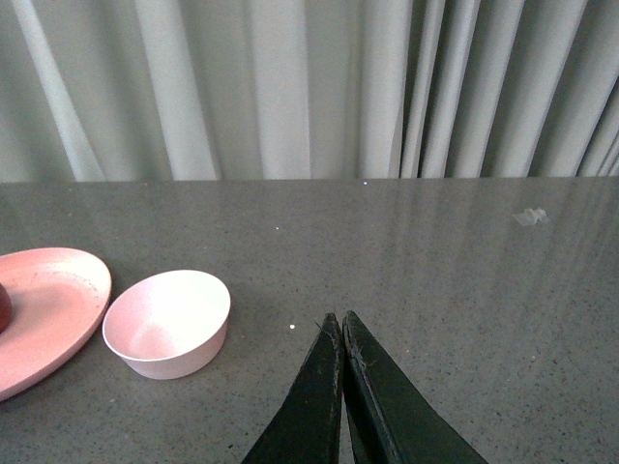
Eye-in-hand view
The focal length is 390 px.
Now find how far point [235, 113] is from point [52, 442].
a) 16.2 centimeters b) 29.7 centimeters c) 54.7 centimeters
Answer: c
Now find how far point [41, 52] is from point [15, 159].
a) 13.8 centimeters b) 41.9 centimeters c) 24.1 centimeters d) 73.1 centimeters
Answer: c
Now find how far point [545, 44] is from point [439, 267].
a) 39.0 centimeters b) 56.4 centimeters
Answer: a
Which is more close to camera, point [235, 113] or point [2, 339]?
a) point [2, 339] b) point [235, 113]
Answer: a
